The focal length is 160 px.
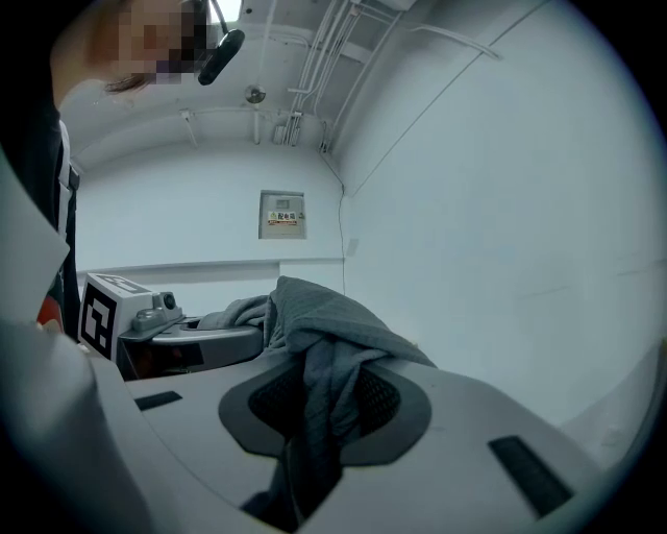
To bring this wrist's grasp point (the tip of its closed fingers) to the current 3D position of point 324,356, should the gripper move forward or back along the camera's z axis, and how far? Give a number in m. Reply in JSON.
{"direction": "back", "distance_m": 0.024}

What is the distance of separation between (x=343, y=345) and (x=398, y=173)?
1277mm

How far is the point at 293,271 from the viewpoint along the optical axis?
58.78 inches

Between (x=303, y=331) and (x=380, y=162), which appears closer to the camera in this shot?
(x=303, y=331)

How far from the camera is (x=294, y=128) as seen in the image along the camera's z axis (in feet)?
4.85

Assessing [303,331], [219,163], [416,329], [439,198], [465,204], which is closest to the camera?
[303,331]

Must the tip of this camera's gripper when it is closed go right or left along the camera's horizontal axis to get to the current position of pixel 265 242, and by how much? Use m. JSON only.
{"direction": "left", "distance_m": 0.632}

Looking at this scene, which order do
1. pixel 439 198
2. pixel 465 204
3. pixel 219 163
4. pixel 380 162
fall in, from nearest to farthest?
pixel 465 204
pixel 439 198
pixel 380 162
pixel 219 163

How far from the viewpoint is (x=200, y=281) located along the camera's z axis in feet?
4.22

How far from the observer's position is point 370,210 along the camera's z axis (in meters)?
1.36

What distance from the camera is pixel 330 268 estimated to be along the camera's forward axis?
1.61 metres

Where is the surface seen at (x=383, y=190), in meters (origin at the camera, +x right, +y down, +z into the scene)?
(0.422, -0.627, 1.194)

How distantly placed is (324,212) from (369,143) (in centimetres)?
83.9

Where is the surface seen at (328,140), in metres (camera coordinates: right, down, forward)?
(-0.041, -1.614, 1.703)

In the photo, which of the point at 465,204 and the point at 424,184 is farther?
the point at 424,184

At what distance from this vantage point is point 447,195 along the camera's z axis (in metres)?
0.71

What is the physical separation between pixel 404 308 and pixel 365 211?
93.4cm

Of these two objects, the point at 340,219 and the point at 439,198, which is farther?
the point at 340,219

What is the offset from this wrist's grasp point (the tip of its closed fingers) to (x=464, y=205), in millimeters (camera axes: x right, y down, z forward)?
(674, -356, 520)

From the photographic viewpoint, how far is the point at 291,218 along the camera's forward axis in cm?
157.0

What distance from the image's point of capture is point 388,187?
1.13 m

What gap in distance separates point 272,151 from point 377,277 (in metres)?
1.89

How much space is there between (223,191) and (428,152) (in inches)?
72.47

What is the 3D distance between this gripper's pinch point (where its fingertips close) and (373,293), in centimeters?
134.6

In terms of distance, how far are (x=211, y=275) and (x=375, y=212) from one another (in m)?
1.67

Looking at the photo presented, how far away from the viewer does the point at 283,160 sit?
162.6 centimetres

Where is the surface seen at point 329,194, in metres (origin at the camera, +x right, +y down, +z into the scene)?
(-0.025, -0.824, 1.717)
